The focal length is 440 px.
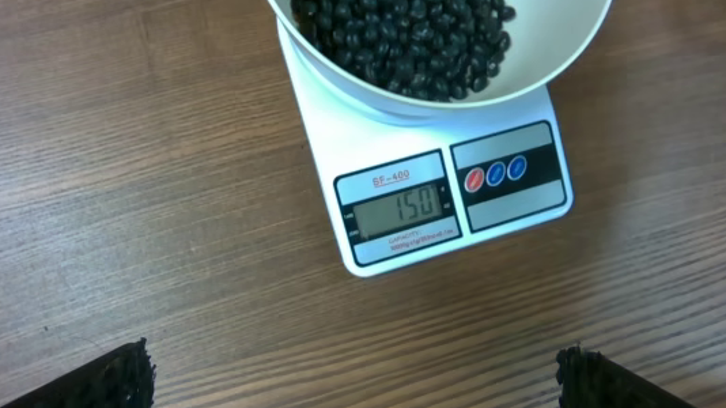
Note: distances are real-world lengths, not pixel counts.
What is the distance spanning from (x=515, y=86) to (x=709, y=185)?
8.24 inches

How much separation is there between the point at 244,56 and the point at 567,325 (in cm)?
27.3

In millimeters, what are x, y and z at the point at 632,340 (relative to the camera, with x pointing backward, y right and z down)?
(-294, 184, 93)

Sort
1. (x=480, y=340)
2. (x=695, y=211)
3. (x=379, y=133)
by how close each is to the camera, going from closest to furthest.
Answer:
(x=379, y=133)
(x=480, y=340)
(x=695, y=211)

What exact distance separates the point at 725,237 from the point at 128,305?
40.1 centimetres

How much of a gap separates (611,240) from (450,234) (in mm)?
120

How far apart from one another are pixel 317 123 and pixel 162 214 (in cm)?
10.8

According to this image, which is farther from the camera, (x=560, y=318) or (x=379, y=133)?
(x=560, y=318)

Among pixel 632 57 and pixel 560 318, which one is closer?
pixel 560 318

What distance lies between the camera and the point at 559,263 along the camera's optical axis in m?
0.29

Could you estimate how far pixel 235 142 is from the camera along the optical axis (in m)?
0.27

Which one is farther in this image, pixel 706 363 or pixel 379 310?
pixel 706 363

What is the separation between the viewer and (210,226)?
10.54 inches

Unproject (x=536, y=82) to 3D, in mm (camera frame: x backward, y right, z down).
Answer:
(-189, 74, -52)

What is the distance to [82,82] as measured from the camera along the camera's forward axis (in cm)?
26.6

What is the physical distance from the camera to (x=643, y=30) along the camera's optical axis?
314 mm

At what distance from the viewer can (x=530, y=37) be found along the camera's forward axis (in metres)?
0.24

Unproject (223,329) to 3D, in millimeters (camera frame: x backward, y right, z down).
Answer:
(-263, -84, 76)

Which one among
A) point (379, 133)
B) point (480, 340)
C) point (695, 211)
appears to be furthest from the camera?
point (695, 211)

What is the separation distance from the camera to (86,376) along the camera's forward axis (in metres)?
0.07

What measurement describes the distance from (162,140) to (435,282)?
19.0cm

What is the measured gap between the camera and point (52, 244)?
0.26 metres

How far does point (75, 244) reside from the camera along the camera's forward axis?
25.8 centimetres
